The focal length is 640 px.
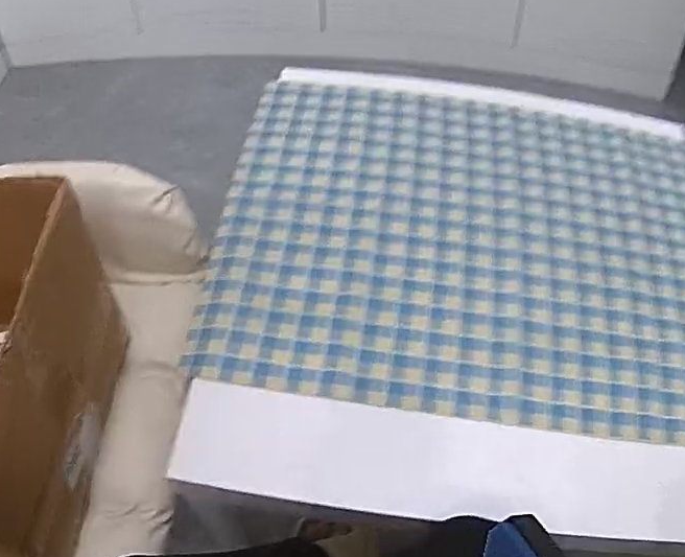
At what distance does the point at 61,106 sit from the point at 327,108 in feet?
3.370

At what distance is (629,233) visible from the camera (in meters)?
0.665

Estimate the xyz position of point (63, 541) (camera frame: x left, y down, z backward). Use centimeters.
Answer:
(22.5, 21.6, -46.4)

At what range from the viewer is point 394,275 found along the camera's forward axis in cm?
62.3

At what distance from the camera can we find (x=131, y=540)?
20.35 inches

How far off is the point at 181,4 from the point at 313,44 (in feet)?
1.121

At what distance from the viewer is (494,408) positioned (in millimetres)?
544

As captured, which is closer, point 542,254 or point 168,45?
point 542,254

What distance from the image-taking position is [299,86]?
2.608 ft

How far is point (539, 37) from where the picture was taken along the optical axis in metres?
1.461

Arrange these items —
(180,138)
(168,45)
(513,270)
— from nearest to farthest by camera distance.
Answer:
(513,270), (180,138), (168,45)

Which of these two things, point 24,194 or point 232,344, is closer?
point 24,194

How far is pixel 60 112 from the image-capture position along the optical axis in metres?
1.484

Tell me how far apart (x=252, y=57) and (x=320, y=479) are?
4.333ft

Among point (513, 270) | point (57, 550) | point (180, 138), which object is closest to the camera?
point (57, 550)

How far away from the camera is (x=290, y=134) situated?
741mm

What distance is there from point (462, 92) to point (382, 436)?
0.469 m

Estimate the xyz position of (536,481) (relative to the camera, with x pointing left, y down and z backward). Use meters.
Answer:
(-0.166, 0.163, -0.507)

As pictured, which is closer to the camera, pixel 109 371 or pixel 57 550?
pixel 57 550

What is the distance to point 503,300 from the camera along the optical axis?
61.0cm

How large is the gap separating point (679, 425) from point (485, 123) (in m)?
0.411

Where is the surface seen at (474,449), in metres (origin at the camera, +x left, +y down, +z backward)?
(-0.113, 0.140, -0.522)

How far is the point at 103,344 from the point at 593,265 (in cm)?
48.8
